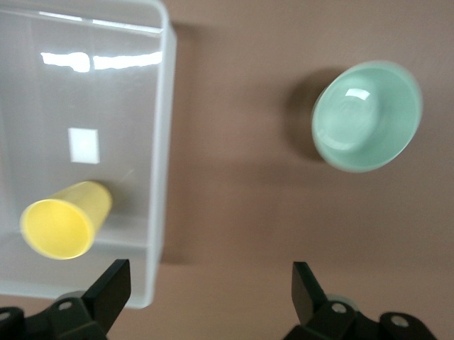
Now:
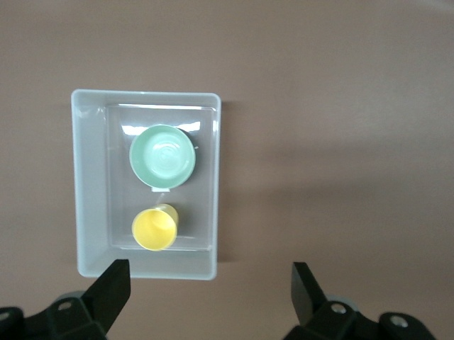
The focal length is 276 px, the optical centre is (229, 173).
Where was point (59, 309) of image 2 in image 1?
on the gripper
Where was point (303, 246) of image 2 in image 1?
[287, 255]
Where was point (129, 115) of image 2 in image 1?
[26, 30]
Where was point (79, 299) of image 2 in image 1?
on the gripper
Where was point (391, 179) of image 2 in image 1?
[431, 178]
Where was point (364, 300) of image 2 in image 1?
hidden
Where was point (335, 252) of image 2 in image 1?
[328, 266]
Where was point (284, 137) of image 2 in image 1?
[282, 96]
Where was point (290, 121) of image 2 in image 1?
[295, 71]
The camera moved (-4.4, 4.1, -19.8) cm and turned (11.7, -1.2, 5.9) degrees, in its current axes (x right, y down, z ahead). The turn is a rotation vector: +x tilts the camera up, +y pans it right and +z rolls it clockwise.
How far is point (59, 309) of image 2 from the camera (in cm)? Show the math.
In image 1: it moves with the camera, so can't triangulate
Depth ≈ 10.2 cm
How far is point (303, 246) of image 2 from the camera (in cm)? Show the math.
In image 1: (287, 255)
Lens distortion: small
Corrected for the turn = (287, 255) rotated by (-11.7, 1.2, -5.9) degrees = (310, 314)
Disparity in y = 314 - 246 = 68 px
Pixels from centre = 314 - 173 = 141 px
Depth = (focal length * move down - pixels from centre * move ahead) / disparity = (276 * 4.1 - 141 * (-19.8)) / 68 = (1131.6 - (-2791.8)) / 68 = 3923.4 / 68 = 57.7 cm
